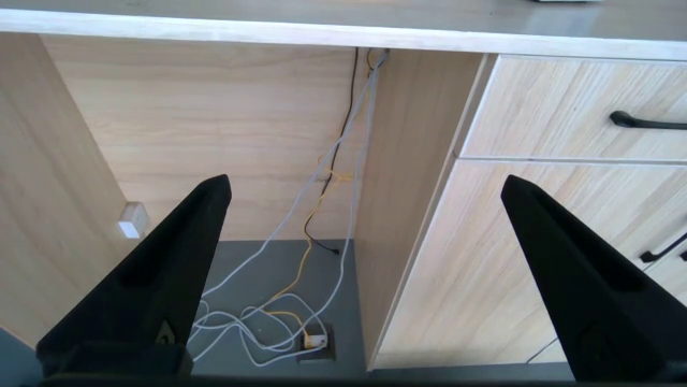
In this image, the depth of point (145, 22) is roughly 11 inches.
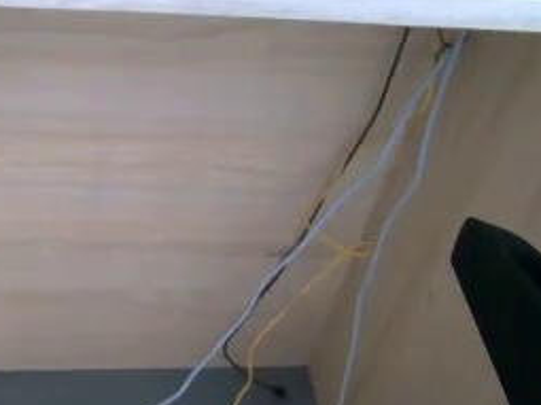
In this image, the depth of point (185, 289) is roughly 44 inches.
